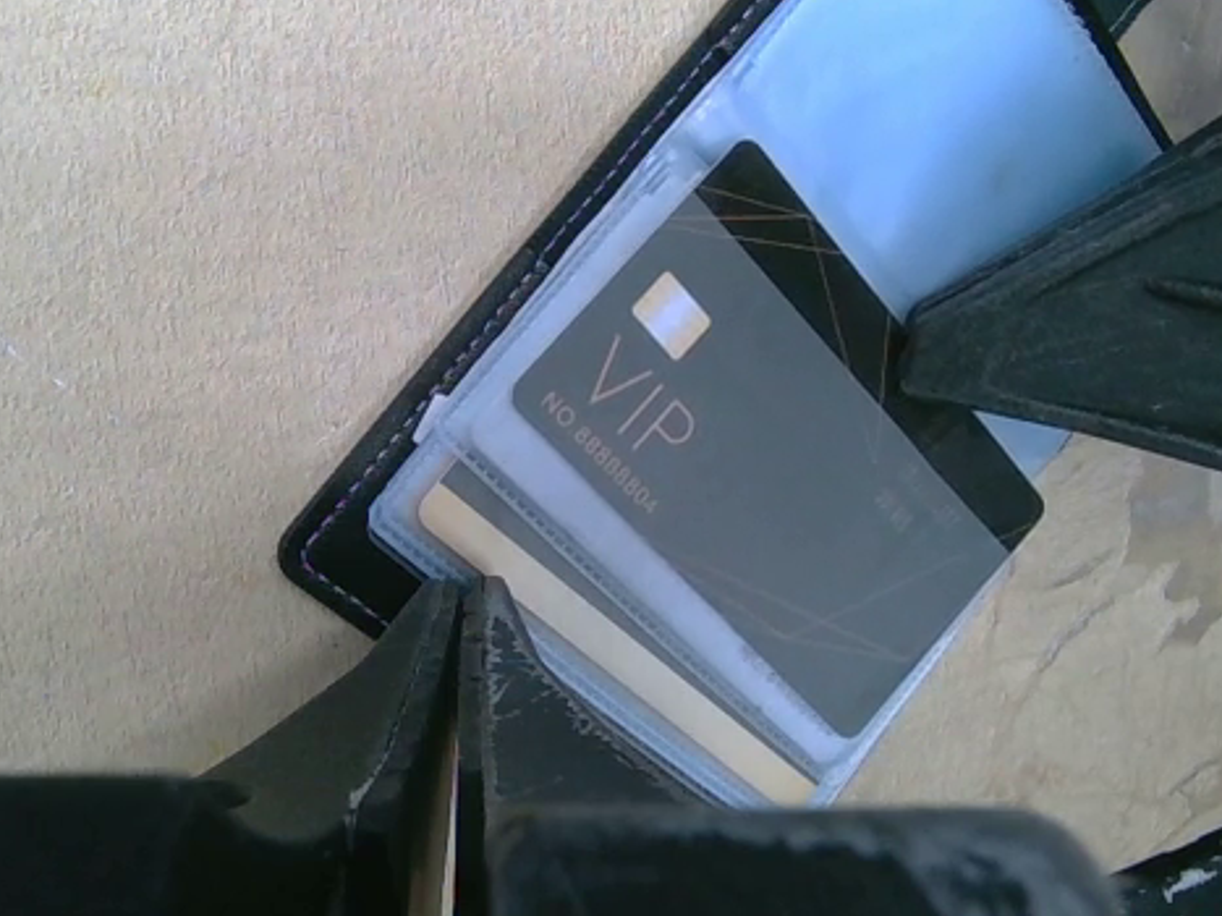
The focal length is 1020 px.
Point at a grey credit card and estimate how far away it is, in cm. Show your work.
Pixel: (836, 514)
Endpoints: (673, 564), (893, 344)
Size in pixels = √((893 − 673)² + (564 − 344)²) = 311 px
True size ≈ 5.2 cm
Distance from the camera = focal length × true size ÷ size in pixels = 1020 × 5.2 ÷ 311 = 17.1 cm
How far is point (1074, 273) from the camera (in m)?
0.149
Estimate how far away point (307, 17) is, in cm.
13.4
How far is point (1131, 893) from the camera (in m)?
0.227
